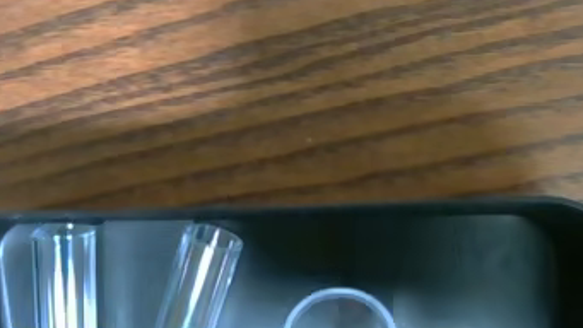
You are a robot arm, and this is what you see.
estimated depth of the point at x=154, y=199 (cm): 16.6
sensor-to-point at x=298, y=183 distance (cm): 15.6
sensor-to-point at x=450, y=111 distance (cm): 14.6
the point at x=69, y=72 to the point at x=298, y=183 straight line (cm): 7.6
